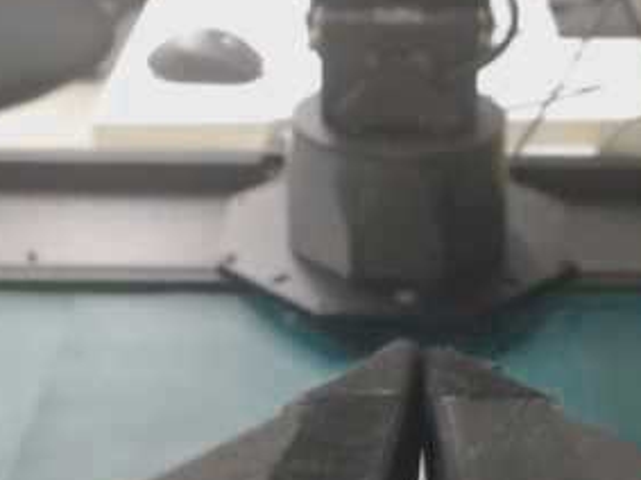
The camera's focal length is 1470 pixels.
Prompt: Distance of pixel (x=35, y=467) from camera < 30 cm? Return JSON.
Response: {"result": false}

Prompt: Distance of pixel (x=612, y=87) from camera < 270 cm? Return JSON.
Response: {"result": true}

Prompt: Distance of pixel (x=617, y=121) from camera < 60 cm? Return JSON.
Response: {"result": false}

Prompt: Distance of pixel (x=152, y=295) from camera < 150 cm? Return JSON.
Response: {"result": true}

